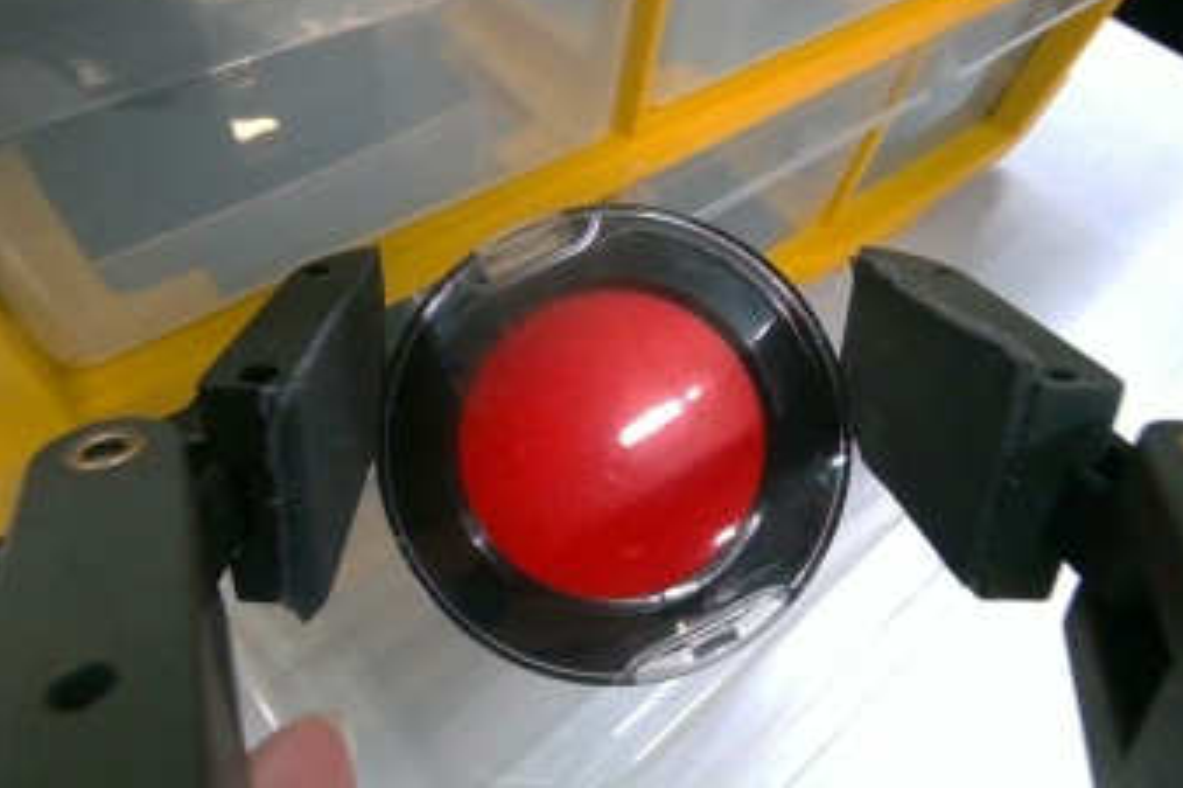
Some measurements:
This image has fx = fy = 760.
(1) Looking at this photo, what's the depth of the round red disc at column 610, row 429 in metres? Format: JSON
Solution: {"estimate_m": 0.088}
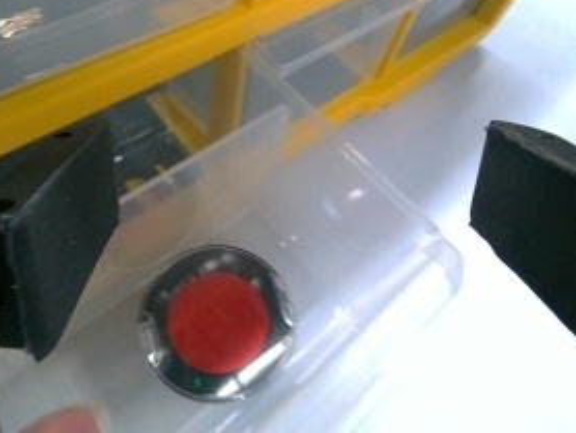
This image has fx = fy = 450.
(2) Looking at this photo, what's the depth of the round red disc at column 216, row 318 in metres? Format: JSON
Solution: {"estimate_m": 0.173}
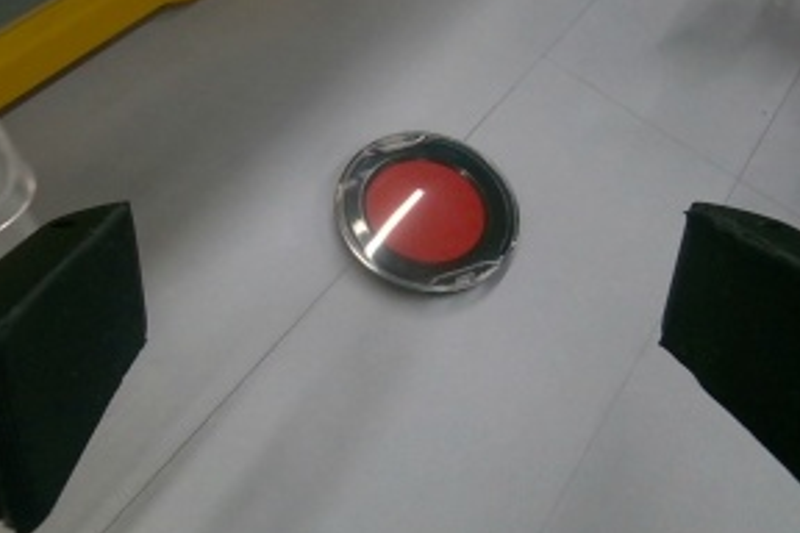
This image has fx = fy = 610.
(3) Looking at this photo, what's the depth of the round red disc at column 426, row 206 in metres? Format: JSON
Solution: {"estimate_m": 0.203}
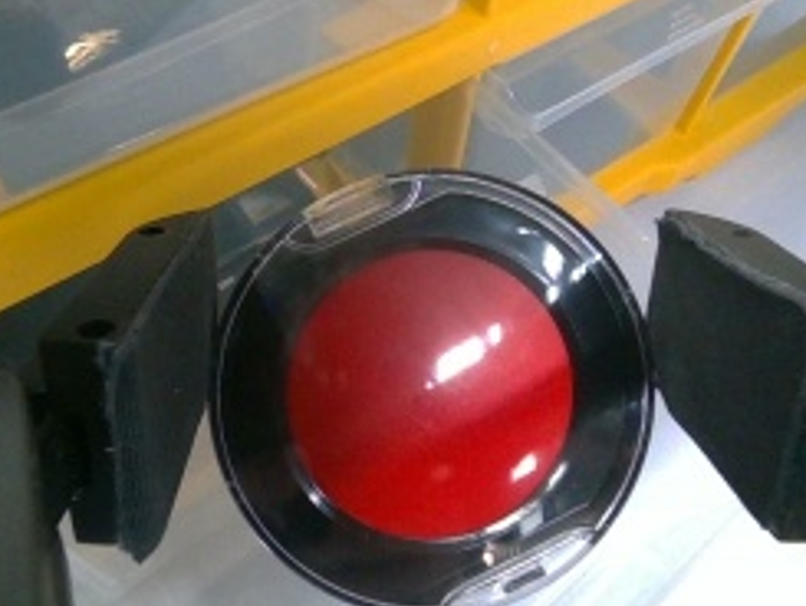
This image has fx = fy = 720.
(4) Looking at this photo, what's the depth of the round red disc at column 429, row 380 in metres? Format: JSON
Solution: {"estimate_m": 0.088}
